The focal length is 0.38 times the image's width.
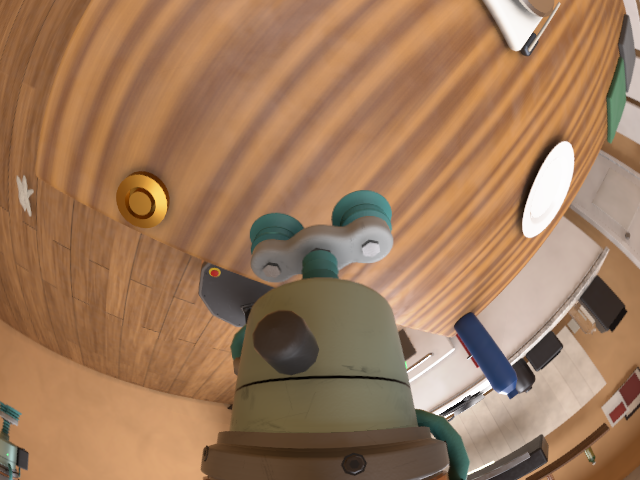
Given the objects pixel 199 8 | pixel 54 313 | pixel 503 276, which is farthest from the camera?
pixel 54 313

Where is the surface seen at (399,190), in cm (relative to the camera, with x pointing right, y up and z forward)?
(9.6, 6.0, 28.1)

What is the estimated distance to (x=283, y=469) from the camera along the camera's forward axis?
2.6 centimetres

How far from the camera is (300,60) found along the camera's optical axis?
0.174 meters

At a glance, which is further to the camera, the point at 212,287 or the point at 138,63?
the point at 212,287

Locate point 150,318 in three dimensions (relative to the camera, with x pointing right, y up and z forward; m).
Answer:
(-1.099, -0.509, 1.270)

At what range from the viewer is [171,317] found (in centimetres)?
130.8

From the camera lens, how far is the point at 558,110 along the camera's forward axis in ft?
0.852

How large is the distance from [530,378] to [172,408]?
3.179 m

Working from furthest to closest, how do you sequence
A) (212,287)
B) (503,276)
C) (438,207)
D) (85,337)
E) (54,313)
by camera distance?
(85,337) → (54,313) → (212,287) → (503,276) → (438,207)

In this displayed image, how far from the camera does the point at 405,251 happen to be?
0.346 m

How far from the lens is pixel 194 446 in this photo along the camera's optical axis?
163.6 centimetres

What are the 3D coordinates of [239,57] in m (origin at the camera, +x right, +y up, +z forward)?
(-0.068, 0.154, 0.159)

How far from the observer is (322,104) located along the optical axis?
0.666 feet

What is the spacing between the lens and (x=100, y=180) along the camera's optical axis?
0.176m

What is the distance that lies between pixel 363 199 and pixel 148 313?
1.651 m

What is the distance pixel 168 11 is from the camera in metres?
0.112

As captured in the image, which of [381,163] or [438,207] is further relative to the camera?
[438,207]

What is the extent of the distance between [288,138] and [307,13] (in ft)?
0.401

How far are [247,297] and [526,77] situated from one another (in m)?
1.121

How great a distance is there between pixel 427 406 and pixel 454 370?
0.985 ft

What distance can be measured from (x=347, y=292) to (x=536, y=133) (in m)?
0.472

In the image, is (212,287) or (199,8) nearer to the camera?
(199,8)
